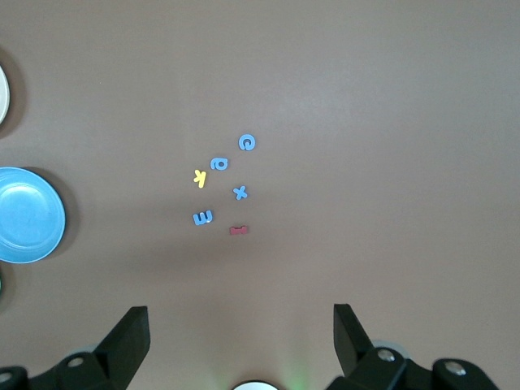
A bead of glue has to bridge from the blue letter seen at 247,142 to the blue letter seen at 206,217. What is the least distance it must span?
141mm.

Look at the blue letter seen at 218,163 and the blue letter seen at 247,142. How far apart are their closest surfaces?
37mm.

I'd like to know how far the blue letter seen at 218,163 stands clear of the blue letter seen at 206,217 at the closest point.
84mm.

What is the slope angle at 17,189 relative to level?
1°.

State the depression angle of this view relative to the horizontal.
80°.

